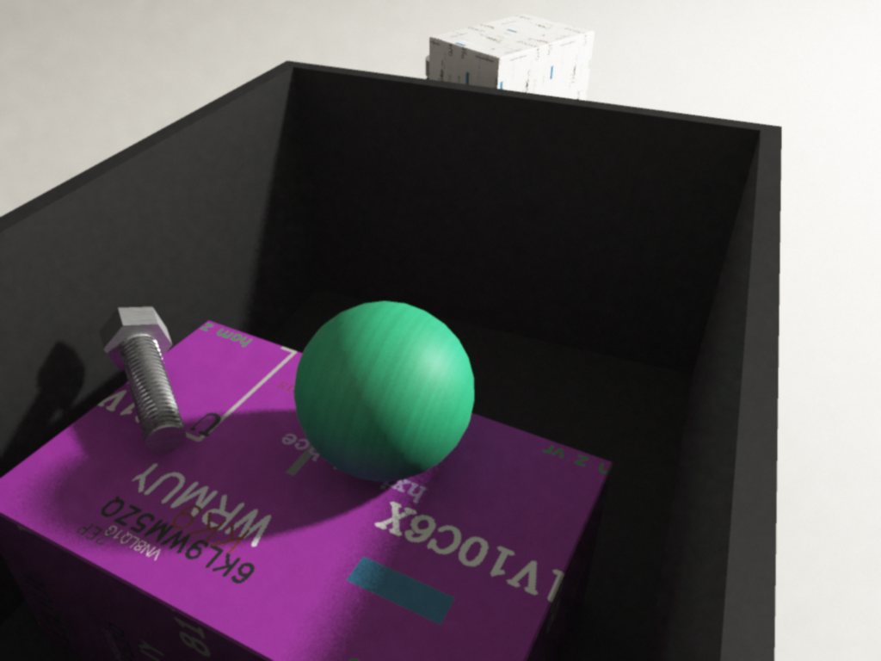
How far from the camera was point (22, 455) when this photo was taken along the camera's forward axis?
329mm

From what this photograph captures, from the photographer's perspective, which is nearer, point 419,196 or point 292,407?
point 292,407

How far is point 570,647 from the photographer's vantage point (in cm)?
33.3

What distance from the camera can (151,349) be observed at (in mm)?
320

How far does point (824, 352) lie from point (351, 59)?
76.9 cm

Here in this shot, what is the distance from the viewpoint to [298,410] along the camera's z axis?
264 mm

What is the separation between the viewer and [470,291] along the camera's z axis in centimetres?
51.5

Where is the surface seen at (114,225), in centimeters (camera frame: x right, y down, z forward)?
(-15.4, -5.0, 35.1)

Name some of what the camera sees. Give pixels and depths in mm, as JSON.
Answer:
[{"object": "ball", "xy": [384, 392], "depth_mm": 244}]

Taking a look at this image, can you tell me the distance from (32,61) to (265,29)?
0.337 meters

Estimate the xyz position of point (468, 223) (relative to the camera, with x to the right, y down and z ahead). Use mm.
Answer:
(18, -70, 485)

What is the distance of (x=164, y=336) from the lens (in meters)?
0.331

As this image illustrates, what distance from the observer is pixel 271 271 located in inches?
19.54

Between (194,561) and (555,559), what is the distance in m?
0.124

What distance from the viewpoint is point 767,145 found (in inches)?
14.68

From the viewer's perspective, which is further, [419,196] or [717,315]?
[419,196]

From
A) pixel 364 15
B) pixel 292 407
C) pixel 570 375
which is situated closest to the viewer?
pixel 292 407

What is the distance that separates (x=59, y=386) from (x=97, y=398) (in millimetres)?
27
